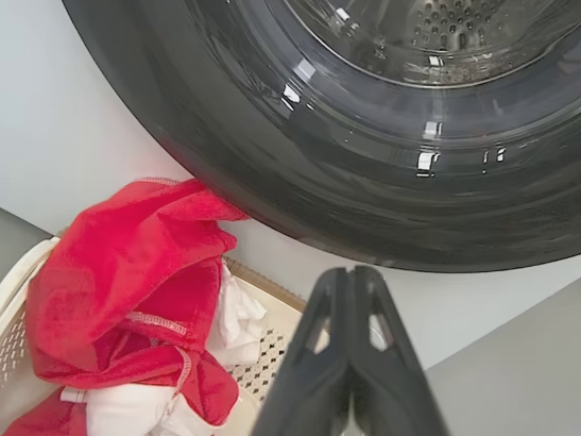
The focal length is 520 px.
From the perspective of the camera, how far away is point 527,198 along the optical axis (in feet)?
1.271

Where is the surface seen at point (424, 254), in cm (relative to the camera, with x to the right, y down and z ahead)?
(11.1, 3.1, 41.6)

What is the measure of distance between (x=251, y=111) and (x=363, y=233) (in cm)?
13.3

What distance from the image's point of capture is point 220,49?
39.1 centimetres

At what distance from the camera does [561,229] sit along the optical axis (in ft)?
1.225

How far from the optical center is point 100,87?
41.3 centimetres

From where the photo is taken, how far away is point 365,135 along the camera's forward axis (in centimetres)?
42.2

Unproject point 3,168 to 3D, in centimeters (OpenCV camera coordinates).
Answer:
(-25.3, -4.4, 49.5)

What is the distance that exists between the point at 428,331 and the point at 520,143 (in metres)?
0.231

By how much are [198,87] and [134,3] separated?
7.0 cm

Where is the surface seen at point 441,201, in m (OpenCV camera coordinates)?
(0.124, -0.013, 0.411)

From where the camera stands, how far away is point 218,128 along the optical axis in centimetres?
41.2

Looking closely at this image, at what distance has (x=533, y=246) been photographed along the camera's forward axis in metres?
0.383

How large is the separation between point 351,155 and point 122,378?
25.8cm

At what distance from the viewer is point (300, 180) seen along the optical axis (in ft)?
1.412

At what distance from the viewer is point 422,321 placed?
521 millimetres

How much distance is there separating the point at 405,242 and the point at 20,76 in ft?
1.071

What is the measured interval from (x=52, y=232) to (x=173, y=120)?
22.2cm
